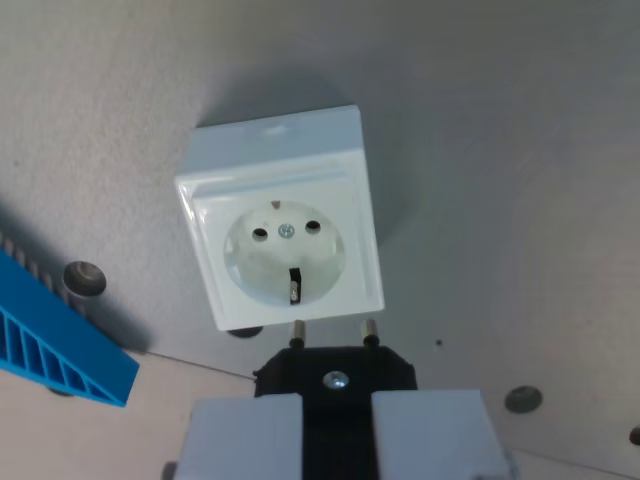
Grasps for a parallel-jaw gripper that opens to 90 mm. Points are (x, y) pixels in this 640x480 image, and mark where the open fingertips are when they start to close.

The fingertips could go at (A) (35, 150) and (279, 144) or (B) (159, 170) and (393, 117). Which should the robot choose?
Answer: B

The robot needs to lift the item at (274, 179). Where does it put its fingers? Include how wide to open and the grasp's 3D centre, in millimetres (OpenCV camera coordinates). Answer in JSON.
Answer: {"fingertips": [[179, 228], [401, 195]], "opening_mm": 83, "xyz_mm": [-12, -14, 225]}

